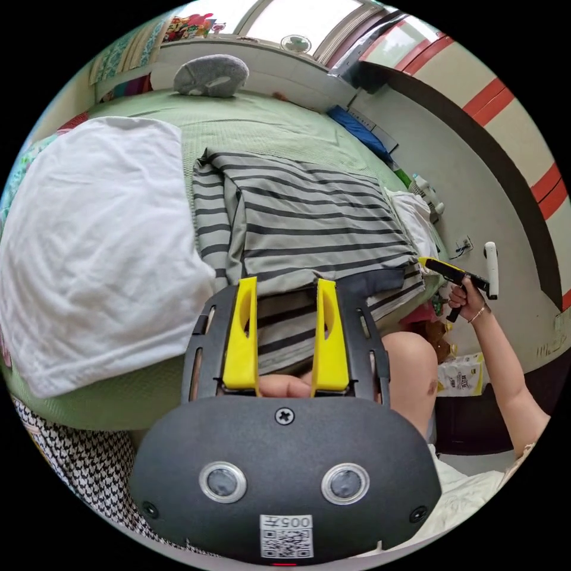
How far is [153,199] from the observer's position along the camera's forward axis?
146mm

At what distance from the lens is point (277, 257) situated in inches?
9.67

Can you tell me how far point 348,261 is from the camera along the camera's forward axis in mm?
315

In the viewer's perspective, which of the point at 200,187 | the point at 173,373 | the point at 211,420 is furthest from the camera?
the point at 200,187

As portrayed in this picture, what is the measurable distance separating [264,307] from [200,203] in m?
0.206

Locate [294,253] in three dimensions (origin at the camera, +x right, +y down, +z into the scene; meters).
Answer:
(0.010, -0.058, 0.264)

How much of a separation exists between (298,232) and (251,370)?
25.6cm

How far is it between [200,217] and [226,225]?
46 mm

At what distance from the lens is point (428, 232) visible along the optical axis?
58.0 cm

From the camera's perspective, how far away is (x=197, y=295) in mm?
159

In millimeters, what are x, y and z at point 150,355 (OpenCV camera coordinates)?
(-134, 64, 121)

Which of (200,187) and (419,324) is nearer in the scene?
(200,187)

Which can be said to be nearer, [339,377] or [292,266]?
[339,377]

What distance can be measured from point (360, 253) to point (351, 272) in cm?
6.5

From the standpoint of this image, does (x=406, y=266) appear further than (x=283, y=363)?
Yes

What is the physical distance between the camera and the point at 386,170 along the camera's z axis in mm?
831

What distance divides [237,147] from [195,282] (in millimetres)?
404

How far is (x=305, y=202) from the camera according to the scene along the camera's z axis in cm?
31.4

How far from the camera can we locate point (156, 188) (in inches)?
6.02

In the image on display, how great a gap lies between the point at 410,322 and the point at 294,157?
1.349m

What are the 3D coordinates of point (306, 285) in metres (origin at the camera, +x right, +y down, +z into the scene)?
(0.026, -0.006, 0.237)

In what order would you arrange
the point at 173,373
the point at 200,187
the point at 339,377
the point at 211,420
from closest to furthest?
the point at 211,420 → the point at 339,377 → the point at 173,373 → the point at 200,187

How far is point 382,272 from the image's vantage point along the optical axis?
339 mm
